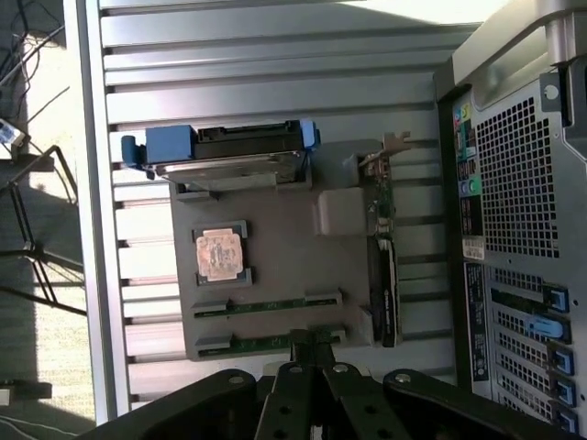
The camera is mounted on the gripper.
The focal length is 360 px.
Q1. What's the distance to the point at x=106, y=58 from the camera position? Report lengths in cm. Return JSON.
A1. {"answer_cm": 36.8}

Q2. What's the distance to the grey tray @ x=276, y=248 from the camera position? Report lengths in cm. Return JSON.
A2. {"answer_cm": 36.2}

Q3. What's the distance to the carrier @ x=220, y=145 from the camera position? Report lengths in cm. Return JSON.
A3. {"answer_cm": 21.6}

Q4. What's the distance to the point at x=415, y=19 from the camera position? Report lengths in cm. Return JSON.
A4. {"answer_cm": 37.3}

